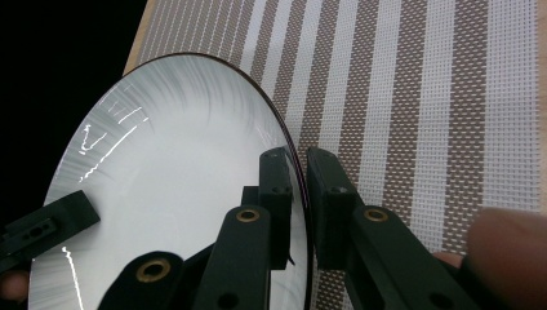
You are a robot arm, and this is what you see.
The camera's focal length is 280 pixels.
Input: Depth to the surface at (390, 53), please.
Output: ~13.4 centimeters
Input: Please report the distance between the lens and the surface at (208, 220).
Output: ~15.3 centimeters
Input: Report the depth value at the surface at (240, 109).
Output: ~13.3 centimeters
